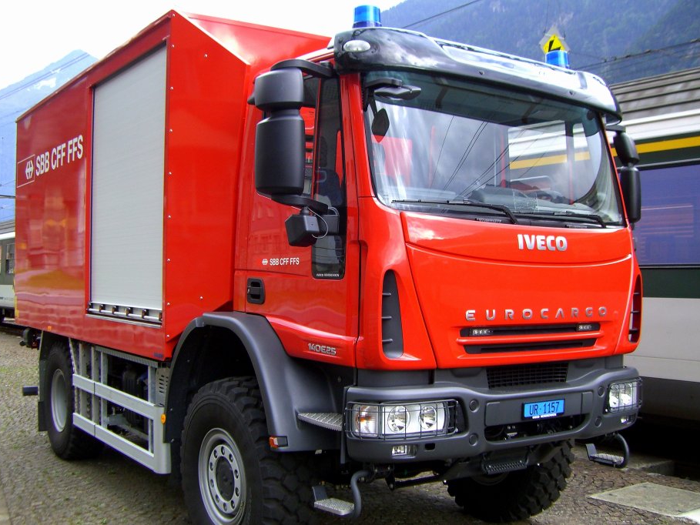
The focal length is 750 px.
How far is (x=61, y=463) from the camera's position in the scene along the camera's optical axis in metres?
6.76

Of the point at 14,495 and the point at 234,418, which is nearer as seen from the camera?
the point at 234,418

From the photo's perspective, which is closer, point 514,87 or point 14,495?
point 514,87

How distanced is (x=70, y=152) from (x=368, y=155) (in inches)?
150

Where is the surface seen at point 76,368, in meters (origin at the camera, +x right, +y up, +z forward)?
(-2.37, -0.92, 6.54)

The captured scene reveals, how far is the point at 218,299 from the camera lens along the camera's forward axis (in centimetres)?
459

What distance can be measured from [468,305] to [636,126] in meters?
4.13

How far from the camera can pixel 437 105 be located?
12.5 feet

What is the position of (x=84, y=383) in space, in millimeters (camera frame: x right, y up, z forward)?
(-2193, -1001, 6231)

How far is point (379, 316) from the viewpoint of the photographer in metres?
3.39

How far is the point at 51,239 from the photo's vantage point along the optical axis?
6.92 m

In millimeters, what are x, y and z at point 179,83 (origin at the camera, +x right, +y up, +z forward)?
(-1054, 1109, 4668)

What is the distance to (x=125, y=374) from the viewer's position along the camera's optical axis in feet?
18.8

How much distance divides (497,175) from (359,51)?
3.27 feet

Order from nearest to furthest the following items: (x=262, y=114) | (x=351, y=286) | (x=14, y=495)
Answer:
1. (x=351, y=286)
2. (x=262, y=114)
3. (x=14, y=495)

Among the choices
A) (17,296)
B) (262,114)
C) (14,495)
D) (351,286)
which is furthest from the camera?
(17,296)

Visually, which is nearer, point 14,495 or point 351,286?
point 351,286

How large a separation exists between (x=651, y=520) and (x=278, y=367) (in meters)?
2.84

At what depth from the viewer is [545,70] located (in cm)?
422

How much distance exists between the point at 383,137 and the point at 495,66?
81 centimetres

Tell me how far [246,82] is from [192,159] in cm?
59

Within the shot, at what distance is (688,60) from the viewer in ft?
173

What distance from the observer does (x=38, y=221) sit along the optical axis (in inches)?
285
